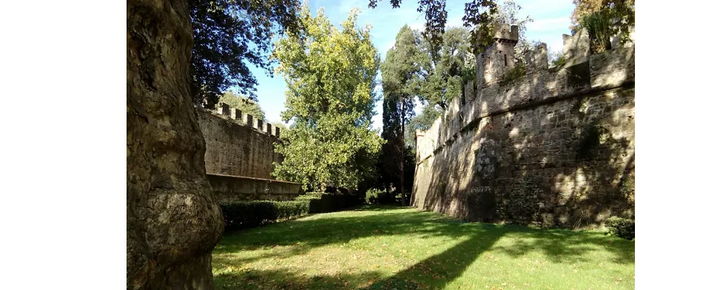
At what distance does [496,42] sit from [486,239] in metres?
6.96

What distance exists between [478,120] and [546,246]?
639 centimetres

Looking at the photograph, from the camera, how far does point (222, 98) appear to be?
3776 centimetres

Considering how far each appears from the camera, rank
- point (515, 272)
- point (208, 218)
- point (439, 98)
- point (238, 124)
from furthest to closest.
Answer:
point (439, 98), point (238, 124), point (515, 272), point (208, 218)

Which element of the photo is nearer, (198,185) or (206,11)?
(198,185)

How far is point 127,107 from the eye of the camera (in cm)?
178

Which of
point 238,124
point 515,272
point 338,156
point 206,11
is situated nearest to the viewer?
point 515,272

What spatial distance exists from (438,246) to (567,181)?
5.02 meters

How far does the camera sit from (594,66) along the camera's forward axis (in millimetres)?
9585

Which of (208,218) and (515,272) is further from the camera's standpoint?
(515,272)

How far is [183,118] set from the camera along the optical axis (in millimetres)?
2217

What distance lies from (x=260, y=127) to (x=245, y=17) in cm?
1247

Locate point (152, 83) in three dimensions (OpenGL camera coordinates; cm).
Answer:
(-111, 33, -203)

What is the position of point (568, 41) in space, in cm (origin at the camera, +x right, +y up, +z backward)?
(639, 315, -1076)

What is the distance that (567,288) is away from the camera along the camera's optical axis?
472 centimetres

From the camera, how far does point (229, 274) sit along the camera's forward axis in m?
5.76

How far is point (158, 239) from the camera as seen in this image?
1.79 meters

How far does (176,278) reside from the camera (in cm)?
204

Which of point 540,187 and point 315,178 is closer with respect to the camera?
point 540,187

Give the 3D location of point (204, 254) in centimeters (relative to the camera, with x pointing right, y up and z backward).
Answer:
(-92, -66, -226)

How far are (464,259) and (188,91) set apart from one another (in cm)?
543

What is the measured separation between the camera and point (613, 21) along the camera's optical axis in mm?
9319

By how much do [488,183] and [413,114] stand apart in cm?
2258
